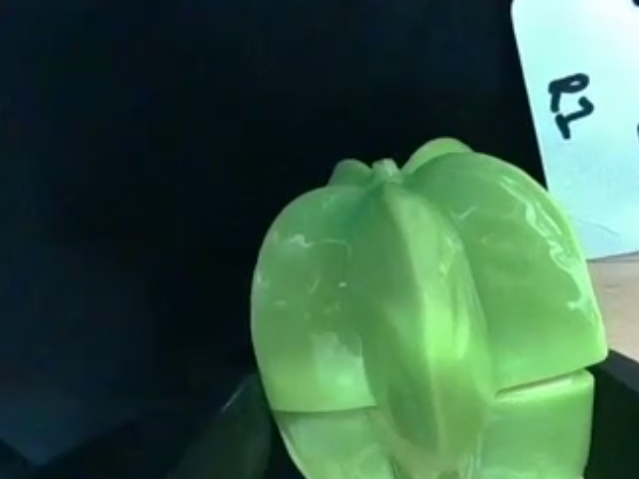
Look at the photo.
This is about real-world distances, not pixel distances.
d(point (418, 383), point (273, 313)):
2.4 centimetres.
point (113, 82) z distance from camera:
10.7 centimetres.
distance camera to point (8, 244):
12.2 centimetres.
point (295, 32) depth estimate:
10.1 centimetres.
